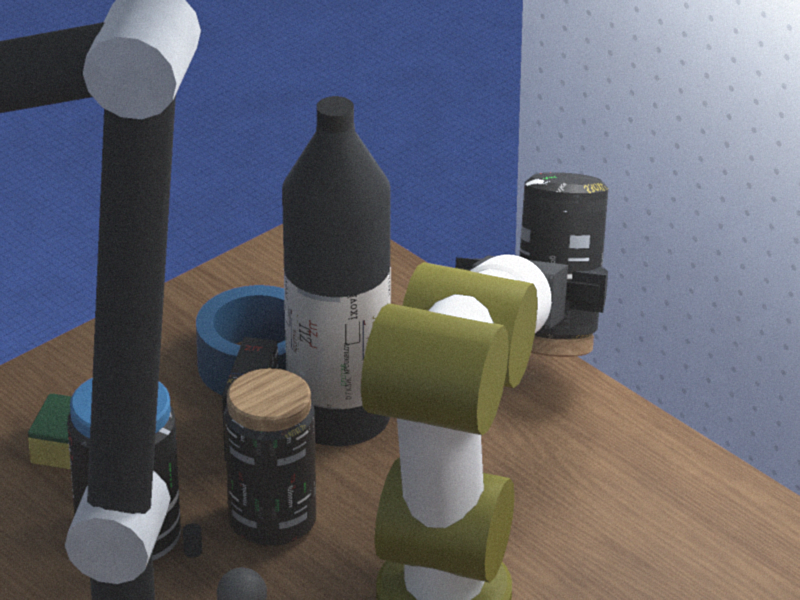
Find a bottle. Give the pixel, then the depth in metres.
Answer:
(335, 270), 2.442 metres

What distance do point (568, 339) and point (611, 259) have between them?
45.6 centimetres

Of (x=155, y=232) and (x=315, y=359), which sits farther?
(x=315, y=359)

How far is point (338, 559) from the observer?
7.976 feet

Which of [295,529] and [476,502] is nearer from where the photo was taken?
[476,502]

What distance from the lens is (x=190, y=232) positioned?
4157mm

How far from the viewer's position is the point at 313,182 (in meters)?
2.413

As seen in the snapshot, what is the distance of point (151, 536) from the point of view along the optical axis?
2.154 m

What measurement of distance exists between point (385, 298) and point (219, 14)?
220.3 cm

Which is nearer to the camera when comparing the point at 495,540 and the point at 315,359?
the point at 495,540

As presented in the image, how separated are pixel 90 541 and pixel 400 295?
644mm

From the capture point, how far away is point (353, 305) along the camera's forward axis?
2.466 m

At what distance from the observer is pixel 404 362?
216.6cm

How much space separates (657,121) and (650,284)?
0.188 m

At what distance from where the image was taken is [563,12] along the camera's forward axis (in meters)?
2.898

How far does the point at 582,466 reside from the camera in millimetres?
2528

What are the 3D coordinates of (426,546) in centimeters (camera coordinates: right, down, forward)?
(2.0, 18.7, 229.0)

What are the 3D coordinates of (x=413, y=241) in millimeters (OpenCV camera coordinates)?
(19, -80, 4141)
